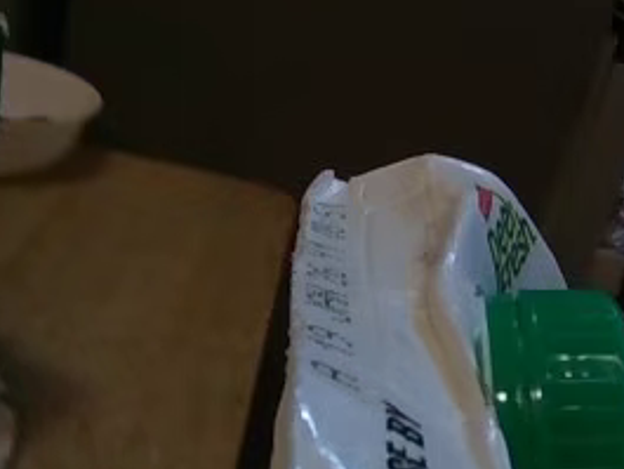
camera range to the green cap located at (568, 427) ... 7.4 centimetres
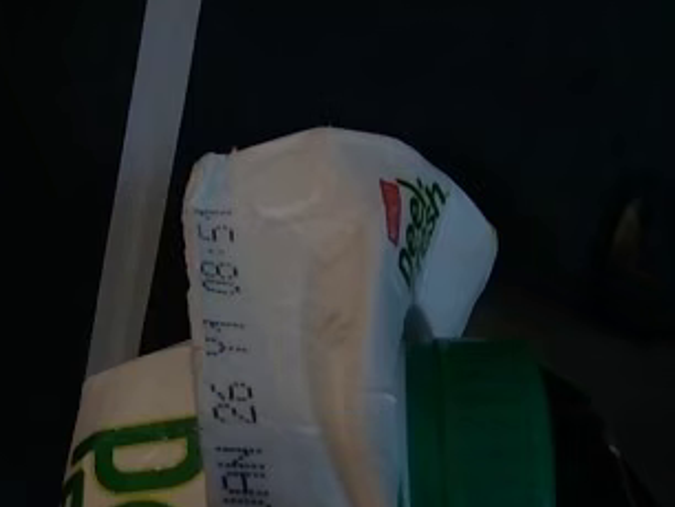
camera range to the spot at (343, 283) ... 7.7 centimetres
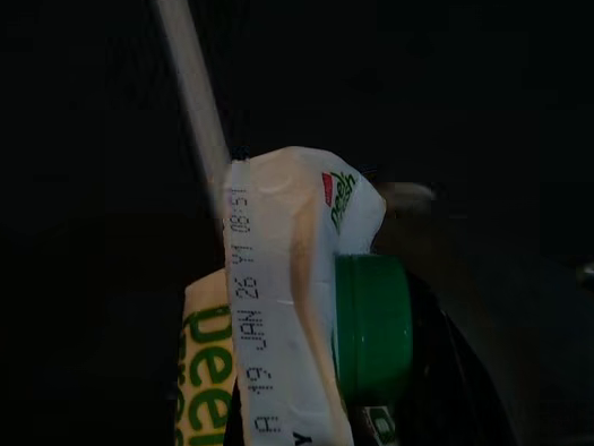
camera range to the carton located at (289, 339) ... 7.2 centimetres
